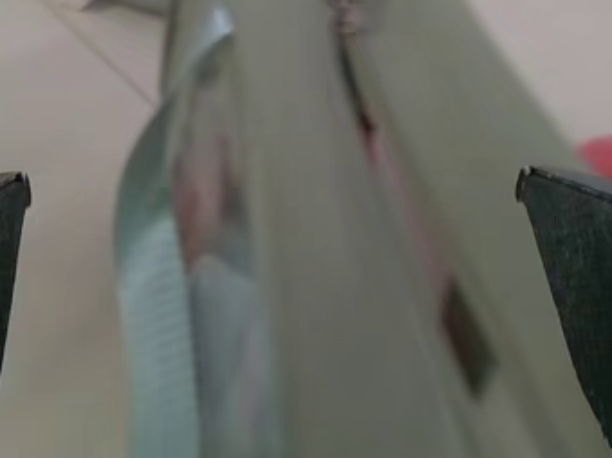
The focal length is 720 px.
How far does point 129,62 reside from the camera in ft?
1.336

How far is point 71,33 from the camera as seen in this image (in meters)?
0.417

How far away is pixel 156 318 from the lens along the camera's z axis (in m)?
0.241

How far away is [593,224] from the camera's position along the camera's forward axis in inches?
3.57

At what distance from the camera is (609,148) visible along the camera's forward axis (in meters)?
0.356

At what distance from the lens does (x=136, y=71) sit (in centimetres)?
40.4

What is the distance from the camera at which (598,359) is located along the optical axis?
8.9 centimetres

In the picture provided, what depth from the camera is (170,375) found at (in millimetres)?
232
